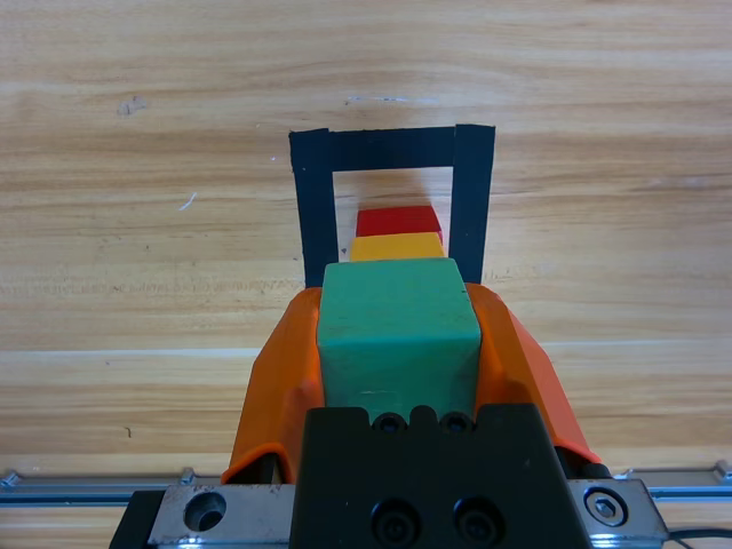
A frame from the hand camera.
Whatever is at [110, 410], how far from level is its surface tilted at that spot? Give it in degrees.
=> 0°
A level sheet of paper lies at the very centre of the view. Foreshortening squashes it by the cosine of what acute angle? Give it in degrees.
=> 26°
